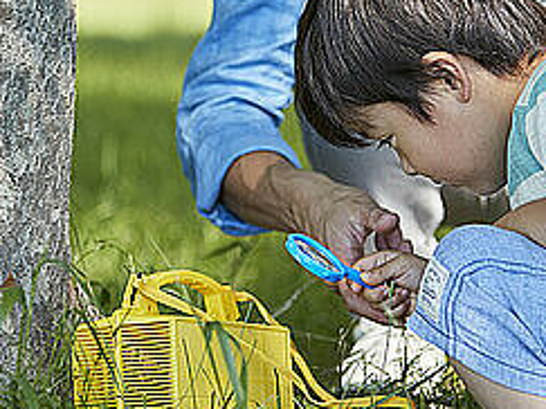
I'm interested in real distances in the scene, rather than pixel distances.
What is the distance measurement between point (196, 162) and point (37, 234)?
2.10 ft

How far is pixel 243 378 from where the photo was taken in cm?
218

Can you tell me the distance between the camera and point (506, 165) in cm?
229

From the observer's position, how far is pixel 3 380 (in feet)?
7.08

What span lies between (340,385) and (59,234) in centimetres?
64

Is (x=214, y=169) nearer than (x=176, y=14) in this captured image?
Yes

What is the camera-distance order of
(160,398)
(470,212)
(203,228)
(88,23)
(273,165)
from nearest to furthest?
(160,398)
(273,165)
(470,212)
(203,228)
(88,23)

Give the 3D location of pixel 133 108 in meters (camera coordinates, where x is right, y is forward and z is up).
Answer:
(-0.58, 6.66, 0.40)

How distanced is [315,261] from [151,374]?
319 mm

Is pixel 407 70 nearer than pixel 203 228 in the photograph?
Yes

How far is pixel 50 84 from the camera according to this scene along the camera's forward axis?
225cm

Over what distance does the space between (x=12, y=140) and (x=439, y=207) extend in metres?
1.19

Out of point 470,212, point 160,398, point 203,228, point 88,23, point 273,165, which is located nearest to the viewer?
point 160,398

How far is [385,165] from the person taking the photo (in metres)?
3.07

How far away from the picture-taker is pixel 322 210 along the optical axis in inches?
99.2

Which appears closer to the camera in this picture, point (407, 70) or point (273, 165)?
point (407, 70)

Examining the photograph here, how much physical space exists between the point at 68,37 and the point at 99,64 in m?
6.26

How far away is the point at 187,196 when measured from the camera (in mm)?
4622

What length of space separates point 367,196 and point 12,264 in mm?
633

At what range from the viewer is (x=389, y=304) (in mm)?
2331

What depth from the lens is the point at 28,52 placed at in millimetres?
2208

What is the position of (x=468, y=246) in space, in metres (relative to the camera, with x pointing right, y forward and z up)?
(0.25, 2.09, -0.05)

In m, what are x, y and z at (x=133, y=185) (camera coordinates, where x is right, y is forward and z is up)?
(-0.41, 4.64, 0.06)
